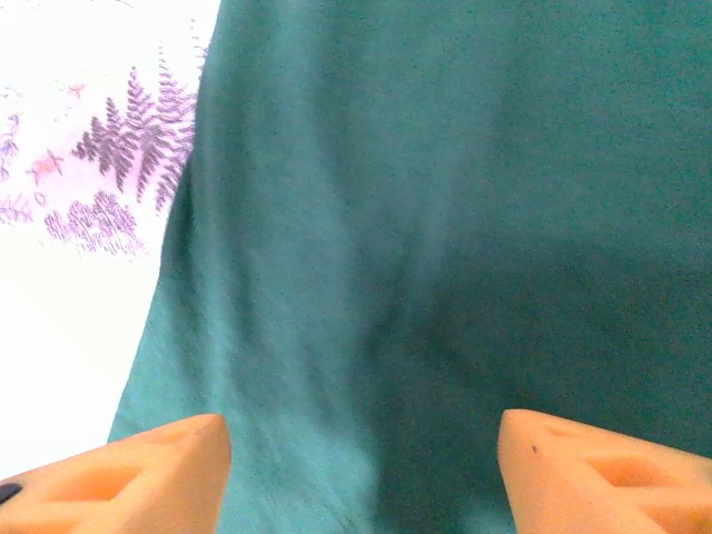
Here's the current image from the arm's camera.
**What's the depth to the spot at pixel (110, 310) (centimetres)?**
19.0 cm

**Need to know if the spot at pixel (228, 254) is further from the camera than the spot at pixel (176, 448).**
yes

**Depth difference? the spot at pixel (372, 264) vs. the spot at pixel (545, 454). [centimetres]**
6.8 cm

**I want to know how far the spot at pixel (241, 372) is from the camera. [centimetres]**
15.5 cm

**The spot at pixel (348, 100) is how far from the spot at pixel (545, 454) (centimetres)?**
12.3 cm

